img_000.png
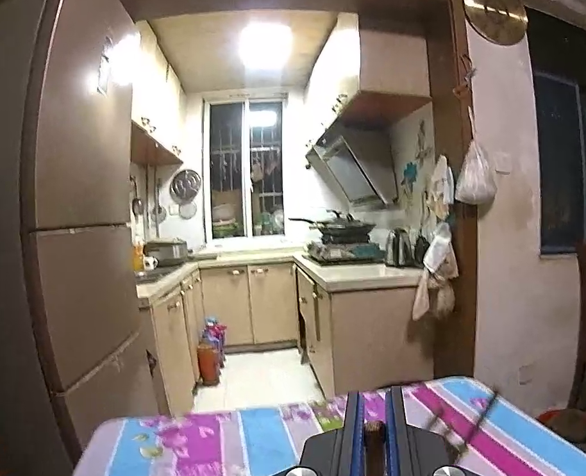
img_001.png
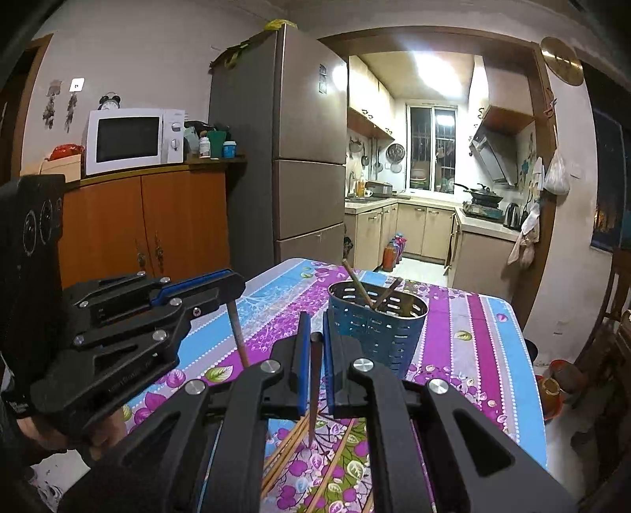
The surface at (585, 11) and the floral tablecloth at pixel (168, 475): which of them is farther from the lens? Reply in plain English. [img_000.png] Measured from the camera, the farther of the surface at (585, 11) and the floral tablecloth at pixel (168, 475) is the surface at (585, 11).
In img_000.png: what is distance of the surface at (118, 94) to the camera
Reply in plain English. The estimated depth of the surface at (118, 94) from the camera is 3.7 feet.
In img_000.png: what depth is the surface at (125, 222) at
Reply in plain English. From the lens, the surface at (125, 222) is about 4.0 feet away.
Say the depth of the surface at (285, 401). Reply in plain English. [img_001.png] In camera coordinates, the surface at (285, 401) has a depth of 0.2 feet.
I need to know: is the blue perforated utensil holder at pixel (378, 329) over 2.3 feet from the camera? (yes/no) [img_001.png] no
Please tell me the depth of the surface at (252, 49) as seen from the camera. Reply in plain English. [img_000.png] The surface at (252, 49) sits 8.8 feet from the camera.
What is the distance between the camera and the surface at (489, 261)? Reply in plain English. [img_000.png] The surface at (489, 261) has a depth from the camera of 4.9 feet.
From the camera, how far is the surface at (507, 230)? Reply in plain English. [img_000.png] From the lens, the surface at (507, 230) is about 5.0 feet away.
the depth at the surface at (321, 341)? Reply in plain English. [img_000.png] In camera coordinates, the surface at (321, 341) has a depth of 6.7 feet.
